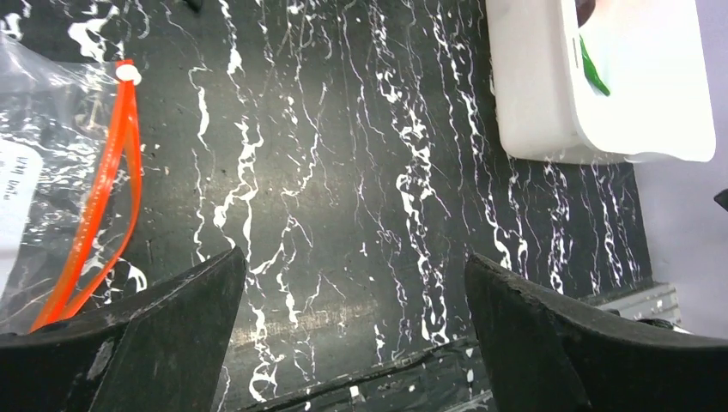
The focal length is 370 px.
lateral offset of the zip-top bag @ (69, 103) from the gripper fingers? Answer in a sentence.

The off-center distance of the zip-top bag @ (69, 103) from the gripper centerline is 9.7 in to the left.

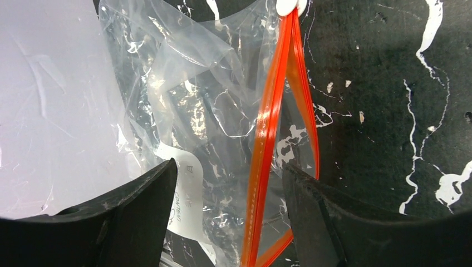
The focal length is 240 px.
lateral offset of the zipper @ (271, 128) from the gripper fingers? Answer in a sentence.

The off-center distance of the zipper @ (271, 128) from the gripper centerline is 0.9 in to the right.

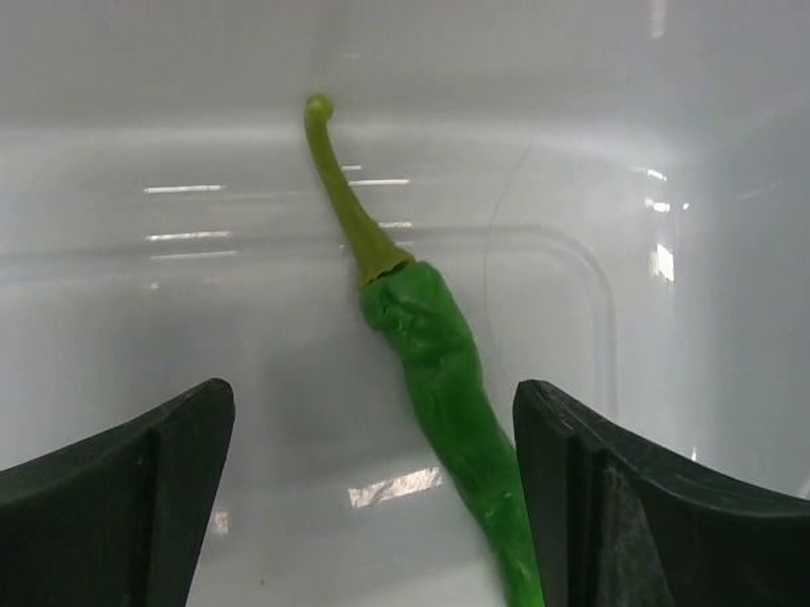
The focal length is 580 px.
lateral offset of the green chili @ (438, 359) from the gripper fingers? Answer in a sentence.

The off-center distance of the green chili @ (438, 359) from the gripper centerline is 0.7 in to the right.

